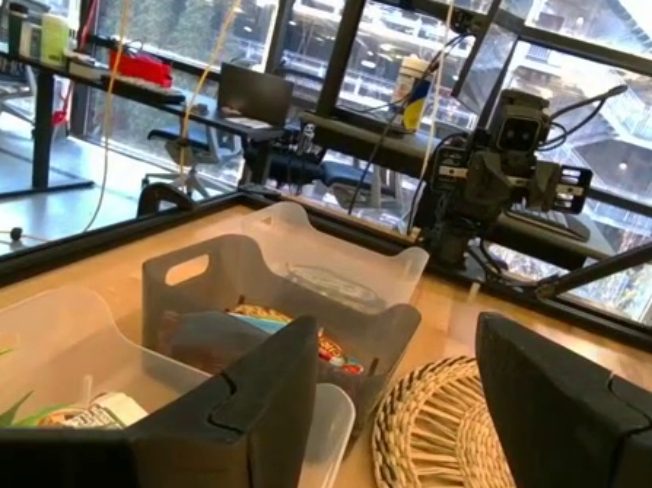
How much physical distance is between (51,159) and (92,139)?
37.5 cm

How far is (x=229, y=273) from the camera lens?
0.459 meters

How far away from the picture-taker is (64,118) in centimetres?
374.5

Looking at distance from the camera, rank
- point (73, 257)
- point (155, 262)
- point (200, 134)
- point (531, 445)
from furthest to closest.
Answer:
point (200, 134), point (73, 257), point (155, 262), point (531, 445)

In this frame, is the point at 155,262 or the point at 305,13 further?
the point at 305,13

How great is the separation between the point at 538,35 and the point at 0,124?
4.218m

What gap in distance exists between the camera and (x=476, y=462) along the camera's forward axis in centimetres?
35.2

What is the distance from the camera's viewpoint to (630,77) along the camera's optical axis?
10.377 ft

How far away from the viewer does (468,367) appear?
1.604ft

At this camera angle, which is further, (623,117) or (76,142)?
(76,142)

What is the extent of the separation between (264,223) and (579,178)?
379 mm

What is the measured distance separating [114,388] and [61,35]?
97.83 inches

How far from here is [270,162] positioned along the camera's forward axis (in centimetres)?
266.3

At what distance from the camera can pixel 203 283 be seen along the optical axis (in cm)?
44.0

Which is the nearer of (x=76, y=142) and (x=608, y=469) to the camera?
(x=608, y=469)

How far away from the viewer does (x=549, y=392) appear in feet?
0.233

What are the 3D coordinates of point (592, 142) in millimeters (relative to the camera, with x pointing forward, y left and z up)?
(3318, -1923, 735)

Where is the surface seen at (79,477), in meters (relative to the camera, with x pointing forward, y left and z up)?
(0.037, 0.019, -0.018)

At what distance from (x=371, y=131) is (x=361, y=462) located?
3.015 ft

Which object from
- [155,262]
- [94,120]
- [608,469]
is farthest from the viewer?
[94,120]

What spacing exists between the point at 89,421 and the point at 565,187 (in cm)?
53.7

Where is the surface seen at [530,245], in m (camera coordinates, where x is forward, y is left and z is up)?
(1.009, -0.444, -0.003)

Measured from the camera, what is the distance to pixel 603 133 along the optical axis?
10.795 feet
